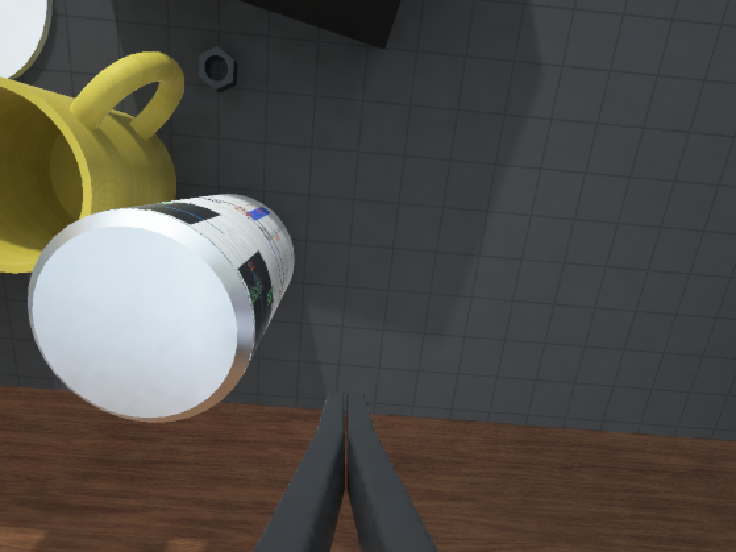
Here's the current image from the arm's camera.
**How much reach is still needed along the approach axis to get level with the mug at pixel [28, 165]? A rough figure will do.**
approx. 4 inches

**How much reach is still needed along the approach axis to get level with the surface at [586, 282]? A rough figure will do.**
approx. 5 inches

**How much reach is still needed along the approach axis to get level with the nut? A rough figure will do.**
approx. 5 inches

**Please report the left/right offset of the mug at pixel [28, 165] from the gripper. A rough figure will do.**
left: 6 inches

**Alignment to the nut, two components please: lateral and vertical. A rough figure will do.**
left: 3 inches, then up: 5 inches

